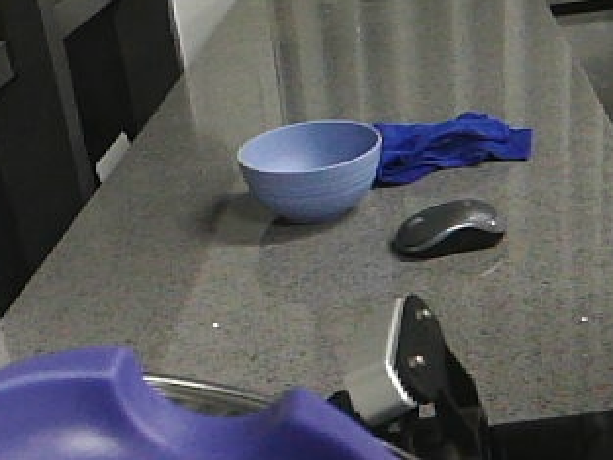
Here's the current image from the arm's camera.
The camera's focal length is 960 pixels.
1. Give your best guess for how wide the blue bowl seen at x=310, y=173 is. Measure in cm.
roughly 13.3 cm
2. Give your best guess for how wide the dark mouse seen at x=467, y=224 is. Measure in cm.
roughly 4.5 cm
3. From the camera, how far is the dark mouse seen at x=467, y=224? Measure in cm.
Around 86.6 cm.
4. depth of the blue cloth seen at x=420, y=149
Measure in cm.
Approximately 105.6 cm.
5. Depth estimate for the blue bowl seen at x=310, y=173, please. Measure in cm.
Looks like 92.7 cm.
